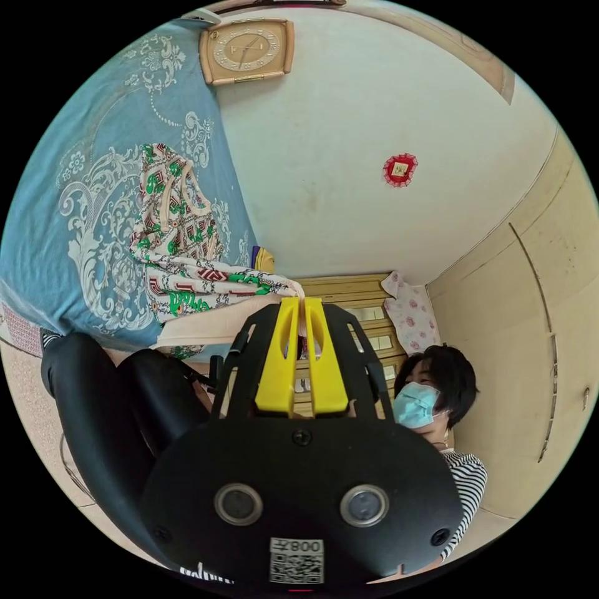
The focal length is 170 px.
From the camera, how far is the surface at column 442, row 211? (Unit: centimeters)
123.4

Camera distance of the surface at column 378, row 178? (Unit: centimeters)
100.6

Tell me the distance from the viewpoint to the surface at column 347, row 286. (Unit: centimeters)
221.4

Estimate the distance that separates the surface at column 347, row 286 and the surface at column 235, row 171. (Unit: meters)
1.793

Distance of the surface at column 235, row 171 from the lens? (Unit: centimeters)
85.6

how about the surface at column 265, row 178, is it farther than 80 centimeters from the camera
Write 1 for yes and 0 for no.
1

